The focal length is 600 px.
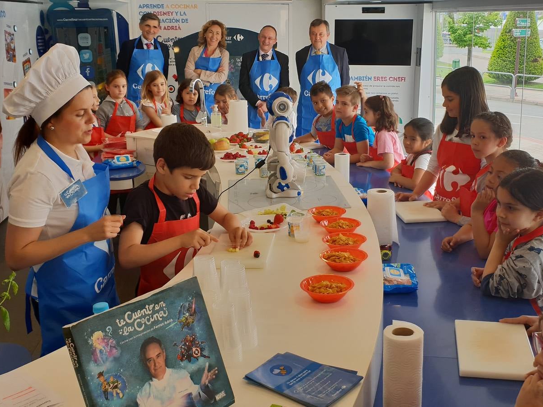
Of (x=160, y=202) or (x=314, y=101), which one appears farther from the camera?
(x=314, y=101)

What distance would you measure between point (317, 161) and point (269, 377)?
2.29 metres

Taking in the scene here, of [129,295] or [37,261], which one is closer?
[37,261]

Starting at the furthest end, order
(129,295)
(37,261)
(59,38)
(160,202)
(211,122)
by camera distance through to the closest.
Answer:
1. (59,38)
2. (211,122)
3. (129,295)
4. (160,202)
5. (37,261)

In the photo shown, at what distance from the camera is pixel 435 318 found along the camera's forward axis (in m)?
2.15

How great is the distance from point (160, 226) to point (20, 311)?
7.05ft

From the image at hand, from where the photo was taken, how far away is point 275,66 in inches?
262

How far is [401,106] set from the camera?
26.5 ft

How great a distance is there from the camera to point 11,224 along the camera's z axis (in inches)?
86.4

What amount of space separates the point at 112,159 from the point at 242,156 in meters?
1.05

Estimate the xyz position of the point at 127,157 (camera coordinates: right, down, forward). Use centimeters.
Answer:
(-107, -34, 455)

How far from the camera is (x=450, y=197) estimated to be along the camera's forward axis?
346 cm

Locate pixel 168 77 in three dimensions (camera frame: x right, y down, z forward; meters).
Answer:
(-1.41, -1.72, 8.26)

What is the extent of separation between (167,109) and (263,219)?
354 cm

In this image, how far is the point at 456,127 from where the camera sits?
3.41 m

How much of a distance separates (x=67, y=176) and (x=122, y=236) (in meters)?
0.34

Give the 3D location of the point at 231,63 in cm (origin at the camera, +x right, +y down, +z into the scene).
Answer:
(-56, -199, 855)

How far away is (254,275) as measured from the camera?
220cm

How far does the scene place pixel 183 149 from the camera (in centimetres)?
245

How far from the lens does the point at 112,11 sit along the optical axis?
7981 mm

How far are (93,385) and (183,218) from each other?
4.94 ft

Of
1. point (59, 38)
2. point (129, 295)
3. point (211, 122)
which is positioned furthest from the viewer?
point (59, 38)
